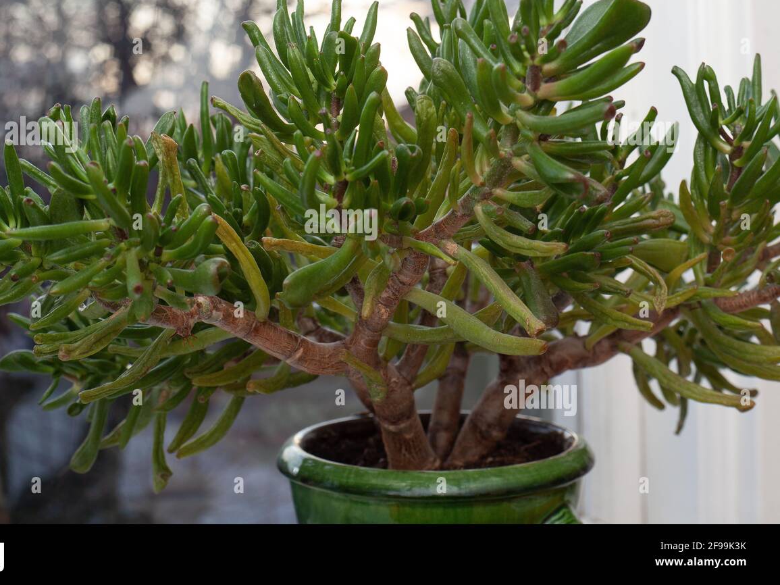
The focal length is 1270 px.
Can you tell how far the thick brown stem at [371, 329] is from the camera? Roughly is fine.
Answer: about 642 millimetres
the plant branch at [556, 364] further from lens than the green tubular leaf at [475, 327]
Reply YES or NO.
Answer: YES
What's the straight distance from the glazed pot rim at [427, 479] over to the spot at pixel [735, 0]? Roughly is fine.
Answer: about 555 millimetres
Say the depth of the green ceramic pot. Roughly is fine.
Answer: about 652 millimetres
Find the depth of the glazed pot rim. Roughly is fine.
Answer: about 653 millimetres
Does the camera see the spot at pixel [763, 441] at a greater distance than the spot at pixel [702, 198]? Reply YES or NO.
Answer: YES
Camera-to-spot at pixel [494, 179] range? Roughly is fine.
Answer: about 588 millimetres
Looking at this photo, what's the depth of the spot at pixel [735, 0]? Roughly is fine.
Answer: about 1017 millimetres
